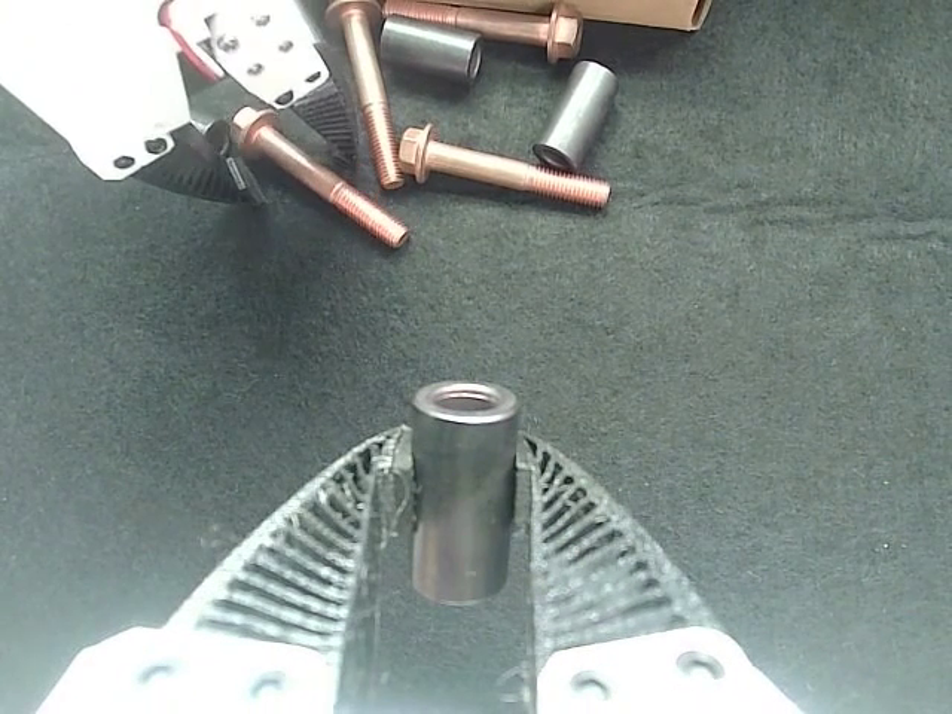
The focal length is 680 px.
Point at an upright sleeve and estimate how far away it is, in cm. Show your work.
Position in the image: (463, 484)
Edges: (412, 491), (515, 495)
Apparent size = √((515 - 412)² + (495 - 491)²) = 103 px
Real size ≈ 1.8 cm
Depth = focal length × real size / apparent size = 680 × 1.8 / 103 = 11.9 cm
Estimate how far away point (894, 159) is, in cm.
23.2
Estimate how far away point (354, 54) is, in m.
0.243
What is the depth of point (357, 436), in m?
0.246
